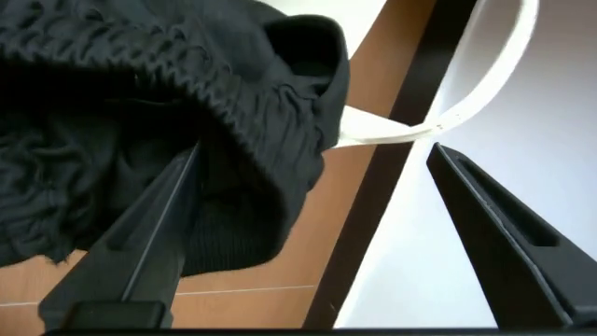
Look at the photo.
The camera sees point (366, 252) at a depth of 26 inches.
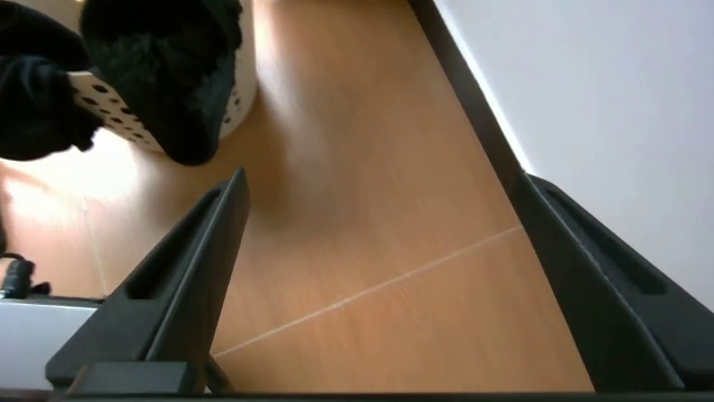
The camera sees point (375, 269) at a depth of 27 inches.
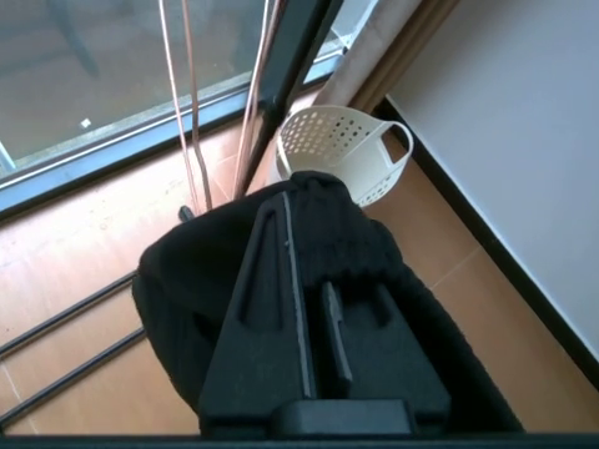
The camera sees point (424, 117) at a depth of 68 inches.
